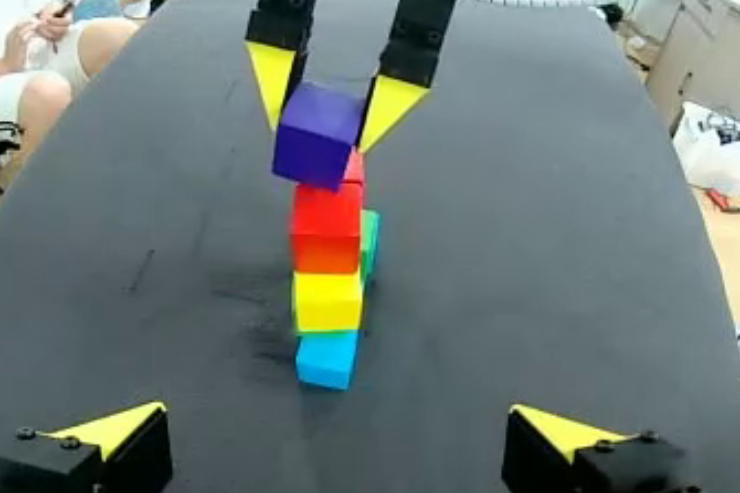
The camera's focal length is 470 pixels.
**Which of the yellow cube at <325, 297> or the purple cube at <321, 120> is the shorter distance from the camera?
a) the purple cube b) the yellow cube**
a) the purple cube

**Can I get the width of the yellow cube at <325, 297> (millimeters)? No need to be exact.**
31 mm

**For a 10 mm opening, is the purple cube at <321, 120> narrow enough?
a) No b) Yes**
a) No

